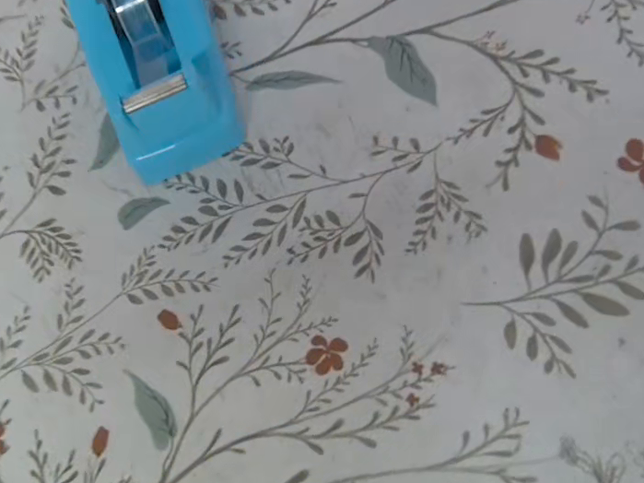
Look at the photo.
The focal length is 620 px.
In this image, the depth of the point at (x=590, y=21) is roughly 25.8cm.
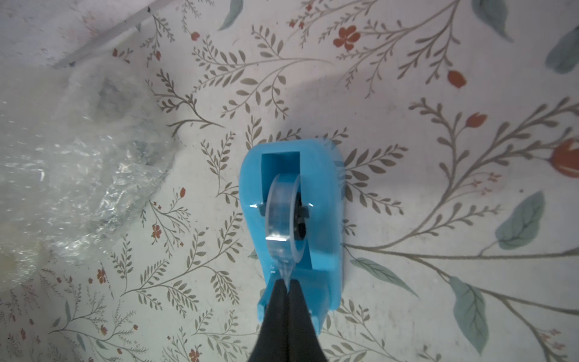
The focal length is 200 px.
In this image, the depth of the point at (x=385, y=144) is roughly 12.4cm.
